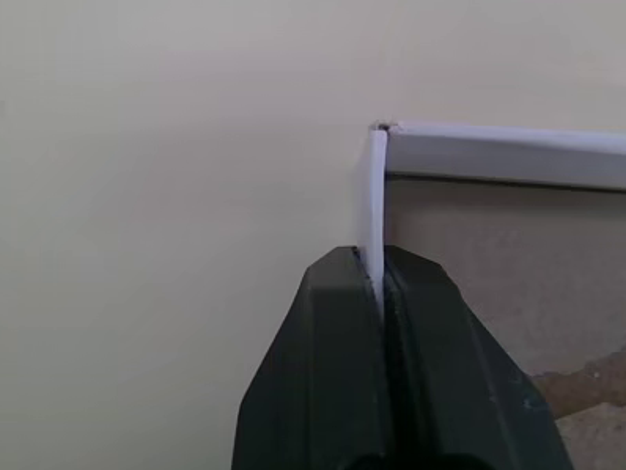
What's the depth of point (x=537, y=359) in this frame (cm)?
10.5 centimetres

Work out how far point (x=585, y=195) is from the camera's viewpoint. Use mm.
109 millimetres

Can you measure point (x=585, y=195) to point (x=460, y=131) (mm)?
33 millimetres

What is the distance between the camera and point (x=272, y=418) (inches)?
2.5 inches

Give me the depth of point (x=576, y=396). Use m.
0.104 metres

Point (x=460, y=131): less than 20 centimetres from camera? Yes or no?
yes

